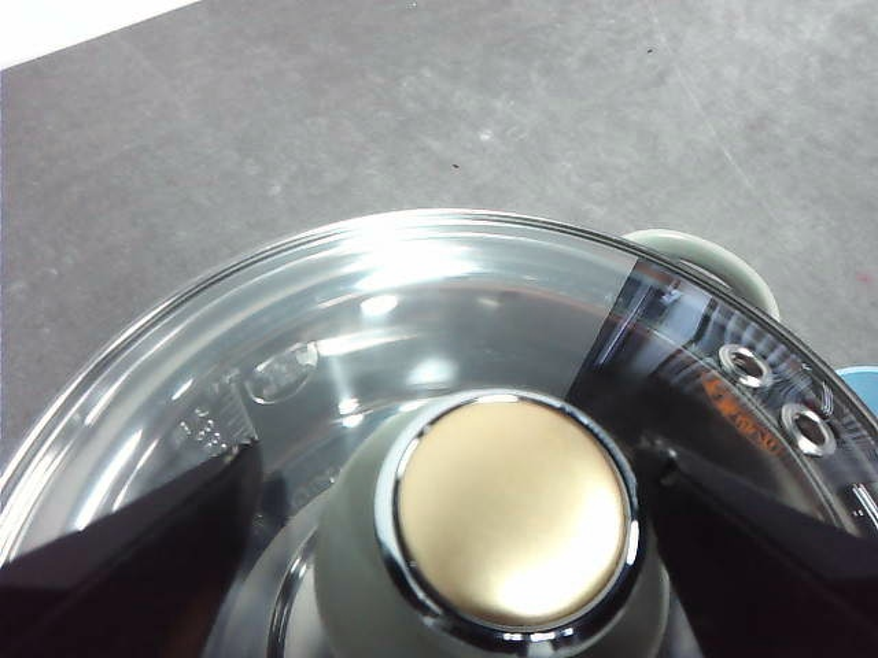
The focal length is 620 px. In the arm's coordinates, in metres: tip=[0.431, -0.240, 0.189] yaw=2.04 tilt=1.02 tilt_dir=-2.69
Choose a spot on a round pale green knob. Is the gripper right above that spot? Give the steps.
Round pale green knob: pixel (511, 512)
Going straight down, the gripper lands at: (449, 455)
Gap right in the image ≈ 0.010 m
Gap up in the image ≈ -0.020 m
Image right, in the arm's axes = (cos(yaw), sin(yaw)) = (cos(2.04), sin(2.04)) = (-0.452, 0.892)
Image up, in the arm's axes = (-sin(yaw), cos(yaw)) = (-0.892, -0.452)
Move = gap right · image right + gap up · image up = 0.010 · (-0.452, 0.892) + (-0.020) · (-0.892, -0.452) = (0.013, 0.018) m
Target = tip + move = (0.431, -0.240) + (0.013, 0.018) = (0.444, -0.222) m
Length of the move = √(0.013² + 0.018²) = 0.022 m
Lined up (within 0.02 m)? 0.022 ≥ 0.02, so no
